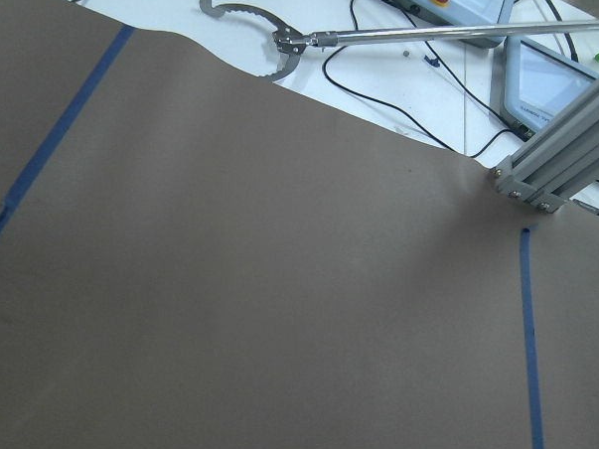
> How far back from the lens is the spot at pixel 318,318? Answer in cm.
The spot at pixel 318,318 sits about 32.9 centimeters away.
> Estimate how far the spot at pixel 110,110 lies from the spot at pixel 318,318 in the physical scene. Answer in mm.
About 223 millimeters.
